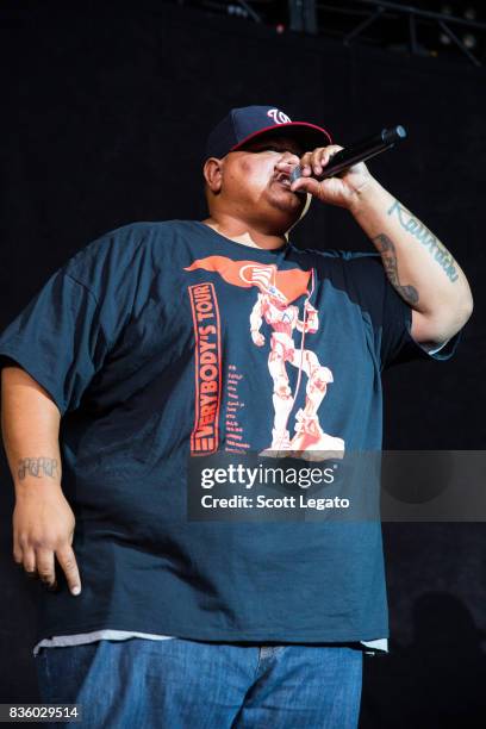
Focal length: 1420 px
camera range to the blue jeans: 251 cm
distance from camera to the microphone located at x=356, y=153: 272 cm
farther of pixel x=168, y=485 and the black baseball cap: the black baseball cap
